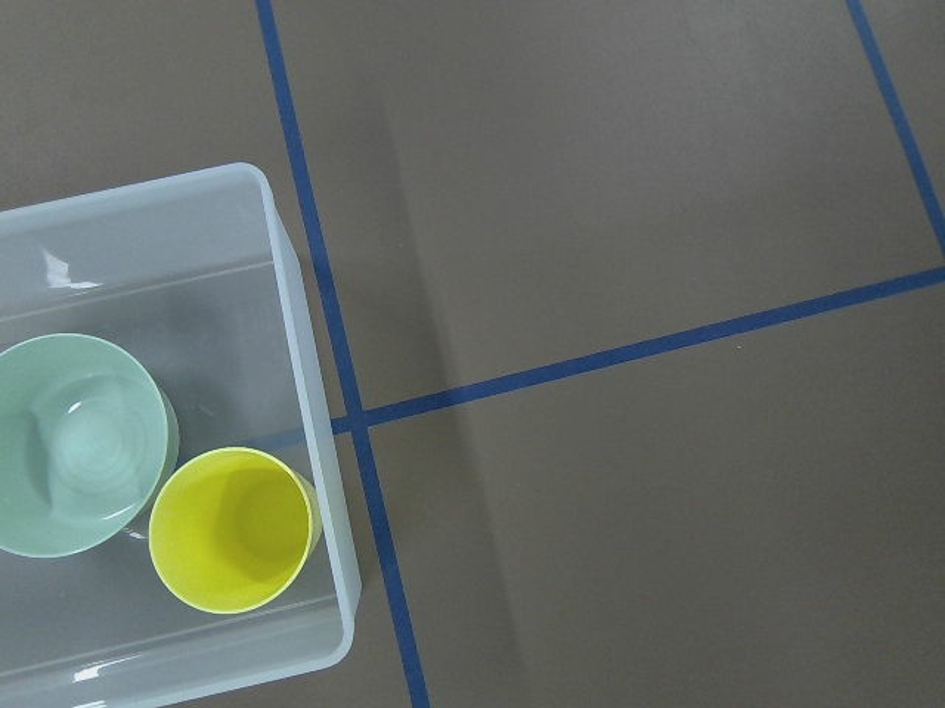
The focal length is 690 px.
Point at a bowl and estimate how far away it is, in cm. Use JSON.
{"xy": [74, 444], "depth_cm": 41.3}
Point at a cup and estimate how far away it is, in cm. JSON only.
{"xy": [231, 528], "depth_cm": 39.8}
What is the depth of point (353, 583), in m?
0.356
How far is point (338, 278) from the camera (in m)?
0.434
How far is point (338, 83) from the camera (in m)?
0.457
